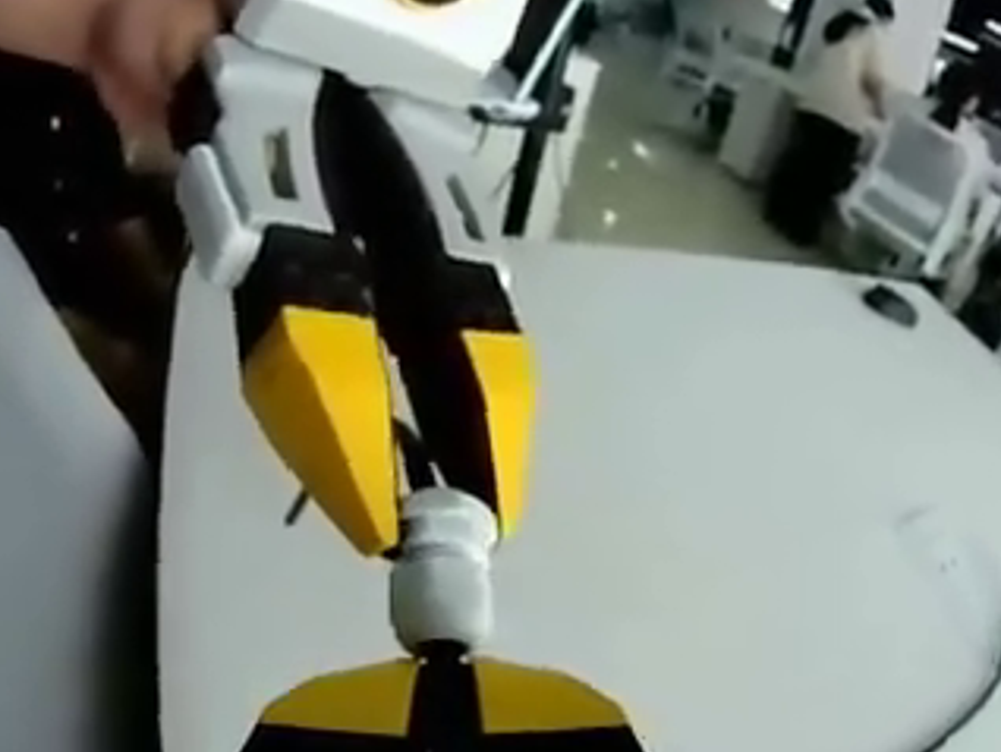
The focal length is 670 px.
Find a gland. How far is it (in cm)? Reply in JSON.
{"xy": [439, 564], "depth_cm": 11.8}
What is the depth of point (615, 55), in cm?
473.2
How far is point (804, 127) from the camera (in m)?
3.077
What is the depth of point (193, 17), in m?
0.177
